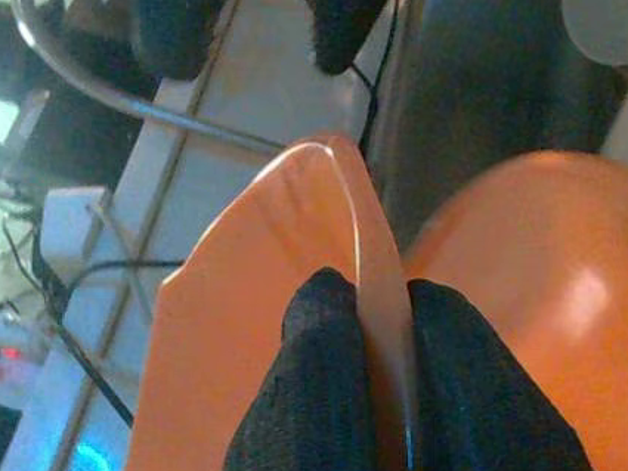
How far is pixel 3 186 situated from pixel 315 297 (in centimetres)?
82.8

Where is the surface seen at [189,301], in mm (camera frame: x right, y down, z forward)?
(-48, 26, 231)

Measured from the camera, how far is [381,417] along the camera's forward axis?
6.9 cm

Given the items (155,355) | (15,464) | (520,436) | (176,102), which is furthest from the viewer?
(176,102)

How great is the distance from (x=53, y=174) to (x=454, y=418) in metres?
0.73

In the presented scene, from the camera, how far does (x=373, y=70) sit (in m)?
0.74

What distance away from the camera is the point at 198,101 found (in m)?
0.67

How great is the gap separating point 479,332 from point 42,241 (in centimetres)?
53.9

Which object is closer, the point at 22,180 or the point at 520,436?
the point at 520,436

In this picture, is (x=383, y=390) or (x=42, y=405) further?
(x=42, y=405)

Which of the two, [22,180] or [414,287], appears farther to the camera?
[22,180]

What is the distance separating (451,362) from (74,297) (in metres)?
0.53

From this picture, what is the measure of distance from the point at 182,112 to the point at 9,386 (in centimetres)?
30.6

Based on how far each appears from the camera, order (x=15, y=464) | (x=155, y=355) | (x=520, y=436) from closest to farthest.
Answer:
(x=520, y=436)
(x=155, y=355)
(x=15, y=464)

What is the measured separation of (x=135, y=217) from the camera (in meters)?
0.59

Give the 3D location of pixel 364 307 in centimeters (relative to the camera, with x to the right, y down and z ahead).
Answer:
(0.7, 1.0, 8.2)

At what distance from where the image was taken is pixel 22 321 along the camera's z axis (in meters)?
0.53

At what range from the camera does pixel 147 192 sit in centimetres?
59.7

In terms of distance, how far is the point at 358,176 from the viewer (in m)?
0.12

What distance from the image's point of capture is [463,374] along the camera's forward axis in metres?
0.07

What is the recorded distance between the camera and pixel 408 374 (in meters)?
0.07

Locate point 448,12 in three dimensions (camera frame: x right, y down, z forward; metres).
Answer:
(0.140, -0.232, 0.626)

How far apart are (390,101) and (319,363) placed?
0.60 m
